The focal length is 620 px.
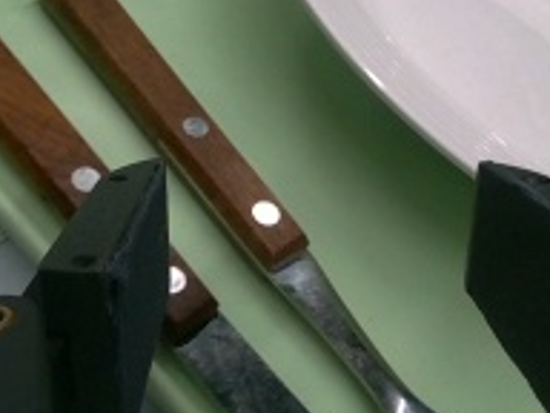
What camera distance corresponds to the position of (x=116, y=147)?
149 millimetres

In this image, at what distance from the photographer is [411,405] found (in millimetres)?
135

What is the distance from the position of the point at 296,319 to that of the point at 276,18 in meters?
0.104

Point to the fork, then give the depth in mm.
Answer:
(224,164), 144 mm

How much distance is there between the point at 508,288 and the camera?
8.3 cm

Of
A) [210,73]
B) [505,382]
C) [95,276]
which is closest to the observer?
[95,276]

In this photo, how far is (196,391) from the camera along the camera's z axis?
0.121m

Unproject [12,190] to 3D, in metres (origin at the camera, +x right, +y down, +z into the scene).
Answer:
(-0.056, -0.003, 0.131)

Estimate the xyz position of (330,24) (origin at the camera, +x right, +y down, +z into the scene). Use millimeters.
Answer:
(13, -43, 146)

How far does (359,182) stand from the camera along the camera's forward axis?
0.569ft

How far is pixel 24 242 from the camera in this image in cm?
11.7

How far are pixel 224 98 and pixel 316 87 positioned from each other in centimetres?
3.2

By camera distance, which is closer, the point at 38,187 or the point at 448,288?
the point at 38,187

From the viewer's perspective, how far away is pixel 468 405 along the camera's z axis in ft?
0.480

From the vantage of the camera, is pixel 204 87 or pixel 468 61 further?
pixel 468 61

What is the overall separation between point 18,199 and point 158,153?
0.118ft

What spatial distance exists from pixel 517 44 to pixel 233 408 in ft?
0.602

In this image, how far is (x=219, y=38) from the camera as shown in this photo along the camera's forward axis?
18.5 centimetres
